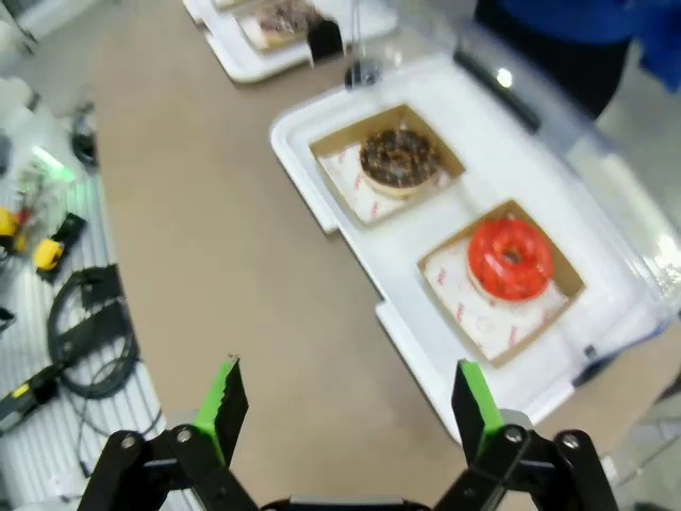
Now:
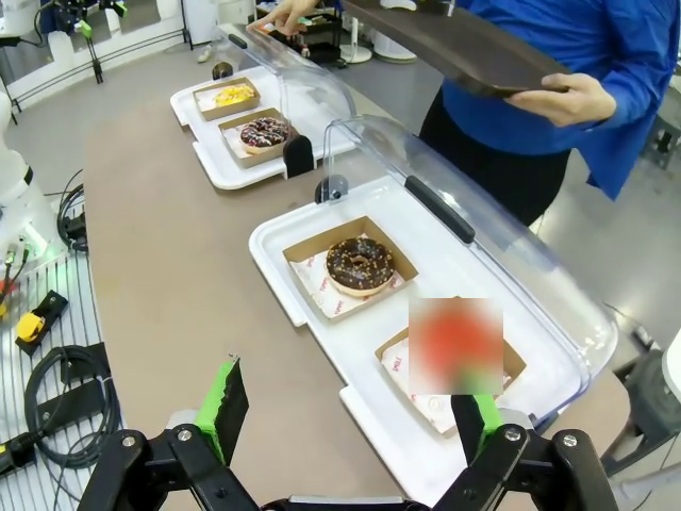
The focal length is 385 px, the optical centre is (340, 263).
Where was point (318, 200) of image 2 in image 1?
[349, 87]
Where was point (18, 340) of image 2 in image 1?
[38, 269]
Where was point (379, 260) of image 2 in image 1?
[420, 154]
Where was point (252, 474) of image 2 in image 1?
[277, 404]
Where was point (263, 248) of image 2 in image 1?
[287, 144]
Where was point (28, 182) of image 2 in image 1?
[31, 108]
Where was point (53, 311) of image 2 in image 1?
[72, 234]
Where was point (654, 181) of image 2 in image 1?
out of view
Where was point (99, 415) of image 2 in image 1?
[121, 339]
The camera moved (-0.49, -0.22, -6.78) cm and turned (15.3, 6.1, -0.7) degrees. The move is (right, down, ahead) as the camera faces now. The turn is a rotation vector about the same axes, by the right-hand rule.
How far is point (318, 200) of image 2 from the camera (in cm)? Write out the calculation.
Match in image 1: (349, 87)
Lens distortion: too large to triangulate
Estimated depth ≈ 58.7 cm
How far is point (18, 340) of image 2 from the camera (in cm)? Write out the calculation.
Match in image 1: (38, 269)
Lens distortion: too large to triangulate
Estimated depth ≈ 57.4 cm
